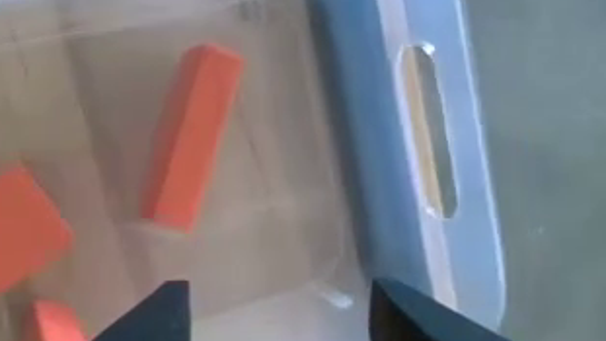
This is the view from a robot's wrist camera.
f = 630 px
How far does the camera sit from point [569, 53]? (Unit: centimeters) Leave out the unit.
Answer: 155.9
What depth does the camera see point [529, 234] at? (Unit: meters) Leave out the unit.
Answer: 1.531
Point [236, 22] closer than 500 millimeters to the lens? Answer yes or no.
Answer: Yes
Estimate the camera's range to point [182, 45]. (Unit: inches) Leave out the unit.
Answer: 9.3
